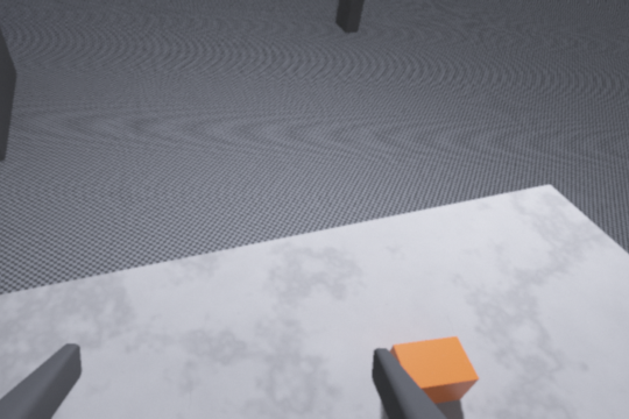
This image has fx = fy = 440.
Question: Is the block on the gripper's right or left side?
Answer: Right

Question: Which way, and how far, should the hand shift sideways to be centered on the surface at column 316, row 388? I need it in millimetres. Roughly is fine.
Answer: 45 mm right

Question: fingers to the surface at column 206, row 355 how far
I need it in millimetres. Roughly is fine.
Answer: 153 mm

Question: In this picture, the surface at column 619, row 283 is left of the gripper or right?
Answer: Right

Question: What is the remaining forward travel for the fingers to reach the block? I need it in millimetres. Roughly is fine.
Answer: 103 mm

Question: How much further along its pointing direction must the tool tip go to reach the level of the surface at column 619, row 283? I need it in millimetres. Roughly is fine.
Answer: 200 mm

